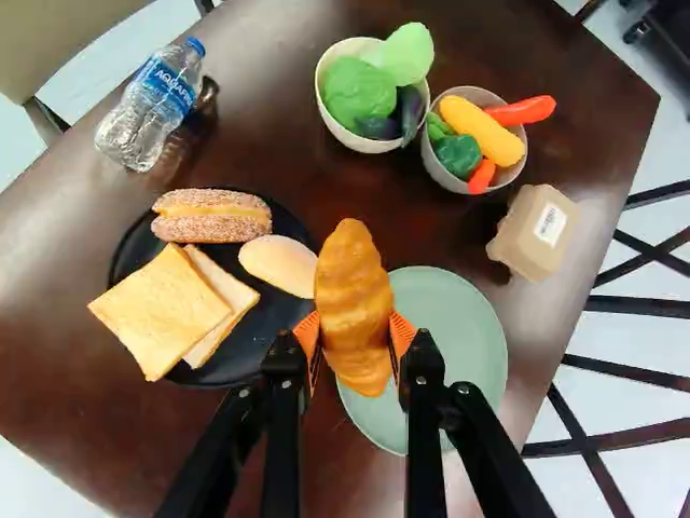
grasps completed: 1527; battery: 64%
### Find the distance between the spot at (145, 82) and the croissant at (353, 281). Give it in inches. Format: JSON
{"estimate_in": 14.6}

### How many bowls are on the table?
There are two bowls on the table.

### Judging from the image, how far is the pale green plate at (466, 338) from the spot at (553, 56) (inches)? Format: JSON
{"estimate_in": 24.5}

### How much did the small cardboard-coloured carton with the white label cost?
I can't tell what the carton cost from the photo.

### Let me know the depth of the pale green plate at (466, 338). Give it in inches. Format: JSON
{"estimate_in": 15.3}

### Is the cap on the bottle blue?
Yes, the bottle has a blue cap.

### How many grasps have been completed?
1527 grasps

